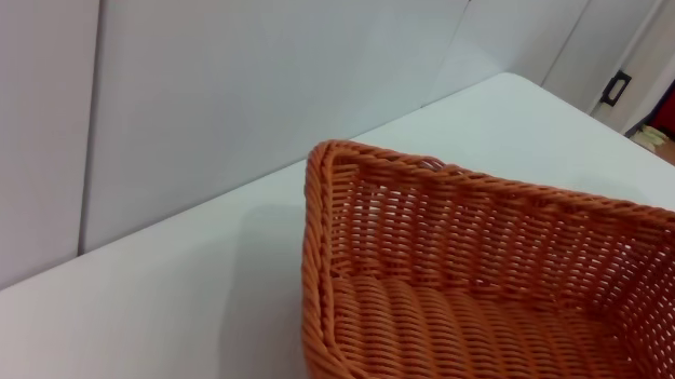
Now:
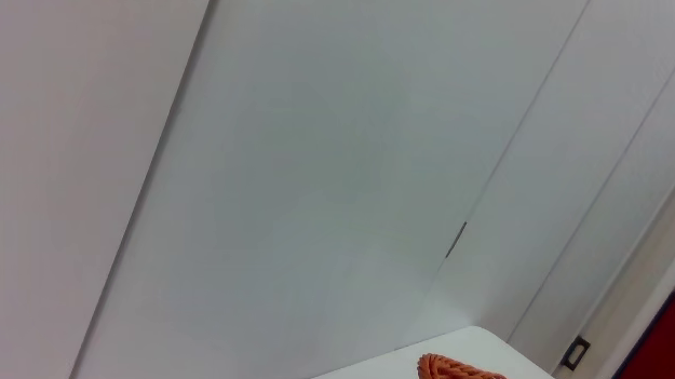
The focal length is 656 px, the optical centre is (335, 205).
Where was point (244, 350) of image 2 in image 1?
[260, 122]
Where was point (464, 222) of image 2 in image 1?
out of view
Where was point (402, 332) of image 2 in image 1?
[426, 87]
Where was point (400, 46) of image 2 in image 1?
out of view
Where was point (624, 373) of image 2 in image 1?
[666, 103]
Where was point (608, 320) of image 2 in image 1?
[651, 51]
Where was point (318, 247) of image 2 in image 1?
[320, 4]
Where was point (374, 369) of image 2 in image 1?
[400, 128]
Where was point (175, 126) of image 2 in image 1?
out of view
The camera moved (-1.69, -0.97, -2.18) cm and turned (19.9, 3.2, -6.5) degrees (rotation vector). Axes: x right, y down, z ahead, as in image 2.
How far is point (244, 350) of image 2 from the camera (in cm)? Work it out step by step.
In image 1: (260, 122)
Lens distortion: small
Without the rotation = (260, 122) rotated by (-19.9, -3.2, 6.5) degrees = (218, 342)
Parallax in x = 218 - 244 = -26 px
Pixels from centre = 218 - 335 = -117 px
Depth = (focal length * move right - pixels from centre * move ahead) / parallax = (656 * (-1.69) - (-117) * (-2.18)) / (-26) = (-1108.64 - 255.06) / (-26) = -1363.7 / (-26) = 52.5 cm
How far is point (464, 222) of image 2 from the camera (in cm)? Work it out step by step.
In image 1: out of view, so can't triangulate
Depth by eye ~ 70.6 cm
